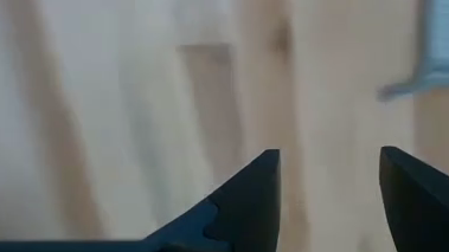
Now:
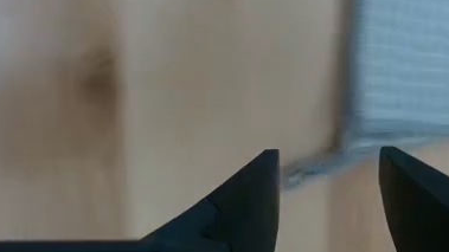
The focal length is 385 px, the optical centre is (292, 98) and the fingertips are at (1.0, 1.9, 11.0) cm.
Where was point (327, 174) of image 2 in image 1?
[412, 93]
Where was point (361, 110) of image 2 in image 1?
[432, 53]
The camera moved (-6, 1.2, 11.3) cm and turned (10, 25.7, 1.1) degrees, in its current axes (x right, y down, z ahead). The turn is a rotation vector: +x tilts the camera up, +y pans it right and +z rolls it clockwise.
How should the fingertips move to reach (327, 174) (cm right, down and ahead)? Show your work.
In image 1: (412, 93)
Lens distortion: small
Corrected for the turn = (412, 93) rotated by (-10, -25.7, -1.1) degrees = (236, 160)
Shift in x = 236 - 327 = -91 px
Pixels from centre = 236 - 292 = -56 px
Depth = (focal length * move right - pixels from centre * move ahead) / shift = (385 * (-6) - (-56) * 11.3) / (-91) = (-2310 - (-632.8)) / (-91) = -1677.2 / (-91) = 18.4 cm
Right of the camera = (x - centre x) * depth / focal length = (327 - 292) * 18.4 / 385 = 1.7 cm
Down from the camera = (y - centre y) * depth / focal length = (174 - 98) * 18.4 / 385 = 3.6 cm
From the fingertips = (right, down, depth) - fingertips = (1.7, 3.6, 18.4) - (1.0, 1.9, 11.0) = (0.7, 1.7, 7.4) cm
Would closing now pinch that exact spot? no
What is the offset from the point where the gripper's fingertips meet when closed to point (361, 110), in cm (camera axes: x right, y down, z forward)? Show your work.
In image 1: (432, 53)
Lens distortion: small
Corrected for the turn = (432, 53) rotated by (-10, -25.7, -1.1) degrees = (253, 121)
Shift in x = 253 - 361 = -108 px
Pixels from centre = 253 - 292 = -39 px
Depth = (focal length * move right - pixels from centre * move ahead) / shift = (385 * (-6) - (-39) * 11.3) / (-108) = (-2310 - (-440.7)) / (-108) = -1869.3 / (-108) = 17.3 cm
Right of the camera = (x - centre x) * depth / focal length = (361 - 292) * 17.3 / 385 = 3.1 cm
Down from the camera = (y - centre y) * depth / focal length = (110 - 98) * 17.3 / 385 = 0.5 cm
From the fingertips = (right, down, depth) - fingertips = (3.1, 0.5, 17.3) - (1.0, 1.9, 11.0) = (2.1, -1.4, 6.3) cm
Would closing now pinch that exact spot? no
